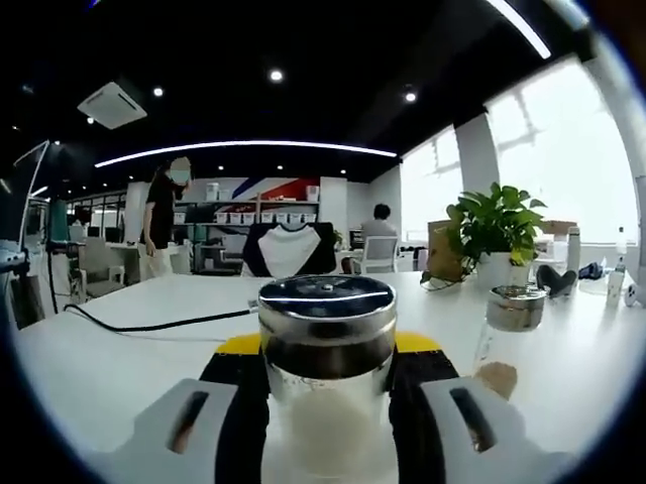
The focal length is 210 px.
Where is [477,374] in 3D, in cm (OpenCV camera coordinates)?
(12.5, 11.3, 12.0)

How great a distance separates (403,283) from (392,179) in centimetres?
397.0

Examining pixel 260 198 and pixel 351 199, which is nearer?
pixel 260 198

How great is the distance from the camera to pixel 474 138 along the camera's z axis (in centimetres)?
201.2

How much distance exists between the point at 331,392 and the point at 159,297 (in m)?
0.587

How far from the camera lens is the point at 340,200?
16.542 feet

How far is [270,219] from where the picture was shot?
4.667m

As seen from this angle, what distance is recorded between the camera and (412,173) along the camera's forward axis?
11.848 ft

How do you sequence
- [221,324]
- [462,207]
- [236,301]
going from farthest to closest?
1. [462,207]
2. [236,301]
3. [221,324]

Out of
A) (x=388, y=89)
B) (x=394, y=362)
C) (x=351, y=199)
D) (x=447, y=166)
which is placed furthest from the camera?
(x=351, y=199)

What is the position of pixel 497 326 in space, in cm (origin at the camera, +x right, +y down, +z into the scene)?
(12.5, 6.4, 11.2)

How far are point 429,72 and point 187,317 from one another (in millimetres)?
2977

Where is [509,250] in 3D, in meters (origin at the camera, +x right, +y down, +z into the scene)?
(0.584, 0.032, 0.509)

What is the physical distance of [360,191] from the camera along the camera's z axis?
17.104ft

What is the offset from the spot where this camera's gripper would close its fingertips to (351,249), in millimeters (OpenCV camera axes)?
(314, 77, 2916)

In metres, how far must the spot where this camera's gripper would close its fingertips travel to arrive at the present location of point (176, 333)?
0.314

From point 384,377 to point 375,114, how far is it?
11.613 feet

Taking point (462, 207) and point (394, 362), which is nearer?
point (394, 362)

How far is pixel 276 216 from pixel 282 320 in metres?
4.823

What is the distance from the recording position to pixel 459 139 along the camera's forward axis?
7.502 ft

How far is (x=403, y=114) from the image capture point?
9.044 feet

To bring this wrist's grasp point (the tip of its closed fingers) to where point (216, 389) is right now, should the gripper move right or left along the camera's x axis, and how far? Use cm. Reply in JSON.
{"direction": "left", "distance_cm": 3.6}

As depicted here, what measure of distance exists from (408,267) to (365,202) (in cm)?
257.4

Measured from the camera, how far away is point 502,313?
0.361 feet

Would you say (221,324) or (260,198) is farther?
(260,198)

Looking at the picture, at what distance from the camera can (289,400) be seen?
7.1cm

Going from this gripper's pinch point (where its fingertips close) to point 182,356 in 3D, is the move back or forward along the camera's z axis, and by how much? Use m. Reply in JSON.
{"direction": "forward", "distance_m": 0.082}
